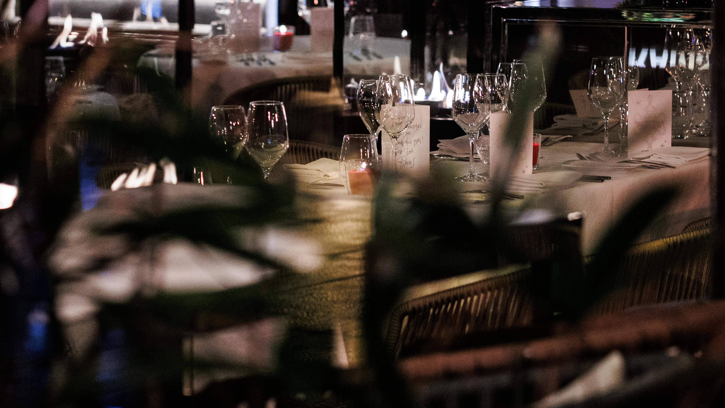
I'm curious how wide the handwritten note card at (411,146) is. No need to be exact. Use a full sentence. The handwritten note card at (411,146) is approximately 0.1 m in width.
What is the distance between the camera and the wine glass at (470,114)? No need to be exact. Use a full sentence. The photo places the wine glass at (470,114) at a depth of 2.3 m.
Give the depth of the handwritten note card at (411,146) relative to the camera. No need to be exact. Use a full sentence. The depth of the handwritten note card at (411,146) is 2.2 m.
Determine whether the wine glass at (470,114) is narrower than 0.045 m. No
